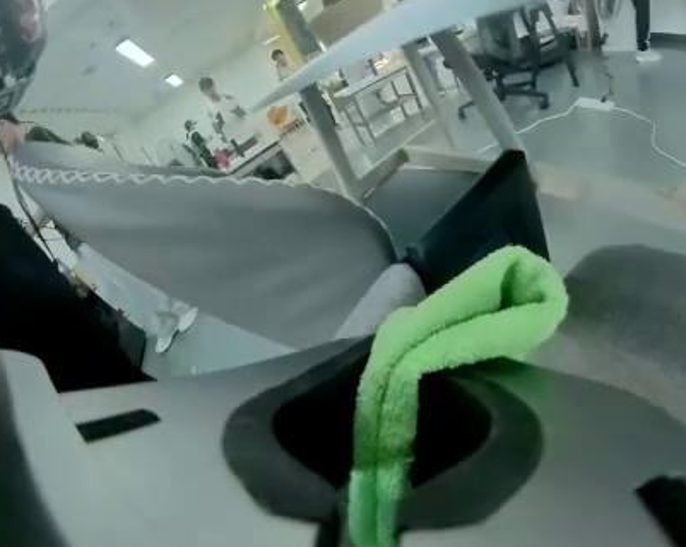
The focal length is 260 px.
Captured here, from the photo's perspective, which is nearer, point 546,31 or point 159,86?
point 546,31

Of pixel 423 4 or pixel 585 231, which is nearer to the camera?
pixel 423 4

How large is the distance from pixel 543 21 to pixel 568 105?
25.74 inches

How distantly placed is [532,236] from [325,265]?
0.556 feet

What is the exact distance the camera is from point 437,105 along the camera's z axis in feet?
2.027

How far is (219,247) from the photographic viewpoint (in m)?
0.122

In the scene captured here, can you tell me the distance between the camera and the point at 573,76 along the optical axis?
1003 mm

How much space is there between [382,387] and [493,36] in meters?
1.737

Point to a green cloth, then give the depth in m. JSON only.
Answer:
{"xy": [433, 351], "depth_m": 0.080}

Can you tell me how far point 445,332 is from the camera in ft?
0.266

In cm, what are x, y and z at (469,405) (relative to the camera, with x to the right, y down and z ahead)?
(3.5, 4.0, 6.8)

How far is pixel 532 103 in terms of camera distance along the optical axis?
3.797 ft

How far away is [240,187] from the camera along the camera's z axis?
0.108 m

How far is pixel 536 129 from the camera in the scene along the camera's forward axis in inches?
40.32

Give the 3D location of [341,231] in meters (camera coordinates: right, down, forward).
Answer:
(-0.001, -0.021, 0.128)

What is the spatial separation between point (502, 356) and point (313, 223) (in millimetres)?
96

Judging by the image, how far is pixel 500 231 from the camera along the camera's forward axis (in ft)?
0.494

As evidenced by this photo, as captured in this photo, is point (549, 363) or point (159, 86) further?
point (159, 86)
